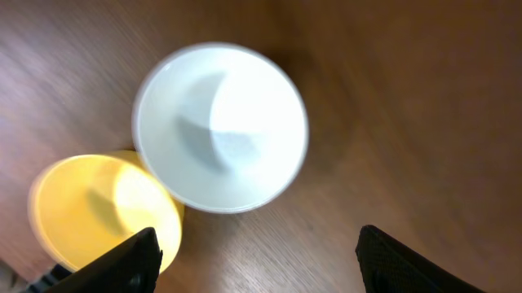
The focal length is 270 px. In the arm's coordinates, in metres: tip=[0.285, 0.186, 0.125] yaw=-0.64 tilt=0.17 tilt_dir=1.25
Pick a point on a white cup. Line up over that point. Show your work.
White cup: at (220, 122)
Going straight down, the gripper lands at: (269, 143)
Offset right in the image ≈ -0.041 m
Offset up in the image ≈ 0.015 m
Image right, in the arm's axes = (cos(yaw), sin(yaw)) = (cos(-0.64), sin(-0.64)) = (0.802, -0.597)
Image up, in the arm's axes = (-sin(yaw), cos(yaw)) = (0.597, 0.802)
Move = offset right · image right + offset up · image up = -0.041 · (0.802, -0.597) + 0.015 · (0.597, 0.802) = (-0.024, 0.037) m
Goal = tip + move = (0.285, 0.186) + (-0.024, 0.037) = (0.261, 0.223) m
Distance to move = √((-0.024)² + 0.037²) = 0.044 m
Lined up to begin with (within 0.02 m)? 0.044 ≥ 0.02, so no
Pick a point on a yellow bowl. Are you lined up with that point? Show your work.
Yellow bowl: at (99, 198)
Going straight down, the gripper lands at: (269, 143)
Offset right in the image ≈ -0.159 m
Offset up in the image ≈ -0.060 m
Image right, in the arm's axes = (cos(yaw), sin(yaw)) = (cos(-0.64), sin(-0.64)) = (0.802, -0.597)
Image up, in the arm's axes = (-sin(yaw), cos(yaw)) = (0.597, 0.802)
Move = offset right · image right + offset up · image up = -0.159 · (0.802, -0.597) + (-0.060) · (0.597, 0.802) = (-0.163, 0.047) m
Goal = tip + move = (0.285, 0.186) + (-0.163, 0.047) = (0.122, 0.233) m
Distance to move = √((-0.163)² + 0.047²) = 0.170 m
Lined up (within 0.02 m)? 0.170 ≥ 0.02, so no
